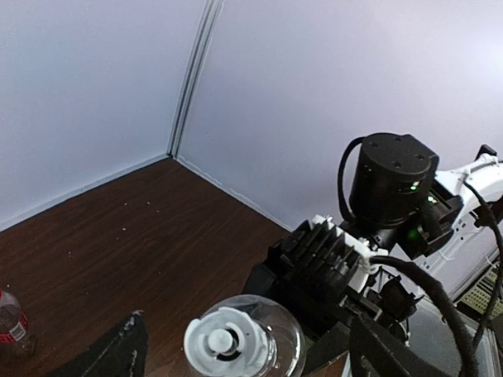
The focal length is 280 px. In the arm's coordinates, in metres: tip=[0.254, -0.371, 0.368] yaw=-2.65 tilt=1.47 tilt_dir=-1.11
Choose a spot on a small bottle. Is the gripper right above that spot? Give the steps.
Small bottle: pixel (248, 336)
Spot straight below the gripper: (236, 349)
Offset right in the image ~ 0.004 m
Offset up in the image ~ 0.005 m
Image right, in the arm's axes = (cos(yaw), sin(yaw)) = (cos(-2.65), sin(-2.65)) = (-0.882, -0.472)
Image up, in the arm's axes = (-sin(yaw), cos(yaw)) = (0.472, -0.882)
Move = offset right * image right + offset up * image up = 0.004 * (-0.882, -0.472) + 0.005 * (0.472, -0.882) = (-0.001, -0.006) m
Goal = tip + move = (0.254, -0.371) + (-0.001, -0.006) = (0.253, -0.377) m
Distance to move = sqrt((-0.001)**2 + (-0.006)**2) = 0.006 m
Lined up (within 0.02 m)? 0.006 < 0.02, so yes
